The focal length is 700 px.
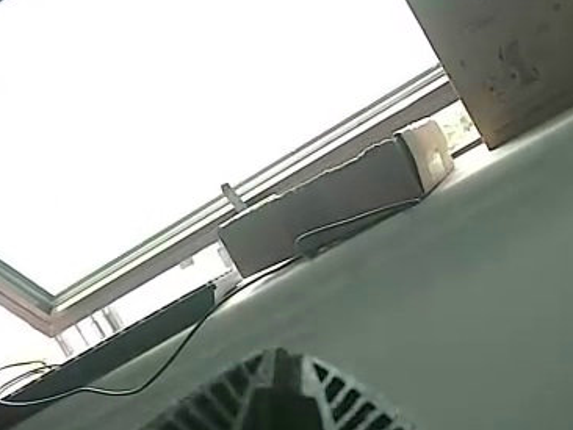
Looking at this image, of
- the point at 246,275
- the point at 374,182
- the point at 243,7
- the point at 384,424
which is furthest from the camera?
the point at 243,7

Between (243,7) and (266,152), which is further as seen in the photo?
(266,152)

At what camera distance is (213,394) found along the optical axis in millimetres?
110

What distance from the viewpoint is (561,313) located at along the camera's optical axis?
0.52m

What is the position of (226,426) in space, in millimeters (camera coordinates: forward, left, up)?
(104, 9, -31)

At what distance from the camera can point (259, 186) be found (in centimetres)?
77.3

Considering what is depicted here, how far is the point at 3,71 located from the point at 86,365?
1.048 ft

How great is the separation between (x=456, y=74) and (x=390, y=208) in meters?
0.11

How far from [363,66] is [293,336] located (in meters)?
0.31

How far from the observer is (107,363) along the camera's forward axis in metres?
0.54

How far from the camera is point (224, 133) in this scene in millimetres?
761

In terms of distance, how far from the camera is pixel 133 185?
78.9 centimetres

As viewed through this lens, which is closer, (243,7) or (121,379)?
(121,379)

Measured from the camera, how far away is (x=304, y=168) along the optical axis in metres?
0.75

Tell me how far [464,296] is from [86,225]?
461 millimetres

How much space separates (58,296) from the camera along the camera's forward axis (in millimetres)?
854

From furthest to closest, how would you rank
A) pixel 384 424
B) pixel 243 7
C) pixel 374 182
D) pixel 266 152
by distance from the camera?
1. pixel 266 152
2. pixel 243 7
3. pixel 374 182
4. pixel 384 424

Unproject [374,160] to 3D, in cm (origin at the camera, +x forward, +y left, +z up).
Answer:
(47.2, -5.9, 3.7)

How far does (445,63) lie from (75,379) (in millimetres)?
362

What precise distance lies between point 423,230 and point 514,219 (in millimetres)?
80

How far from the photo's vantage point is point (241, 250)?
0.52 m

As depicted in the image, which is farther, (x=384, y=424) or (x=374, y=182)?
(x=374, y=182)

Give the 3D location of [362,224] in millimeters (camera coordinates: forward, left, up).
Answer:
(481, -52, -6)
